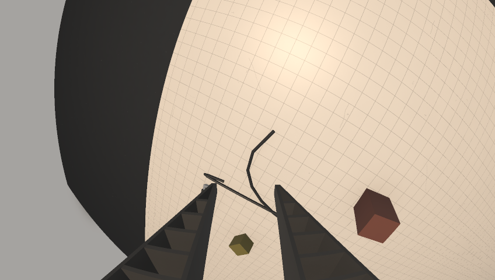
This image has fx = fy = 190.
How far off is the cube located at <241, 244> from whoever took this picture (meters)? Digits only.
0.250

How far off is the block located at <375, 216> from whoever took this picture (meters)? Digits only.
0.144

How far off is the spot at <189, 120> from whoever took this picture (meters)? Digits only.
0.241

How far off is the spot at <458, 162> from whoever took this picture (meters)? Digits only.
0.130

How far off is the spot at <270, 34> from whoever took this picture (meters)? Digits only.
0.175

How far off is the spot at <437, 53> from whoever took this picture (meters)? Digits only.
0.114

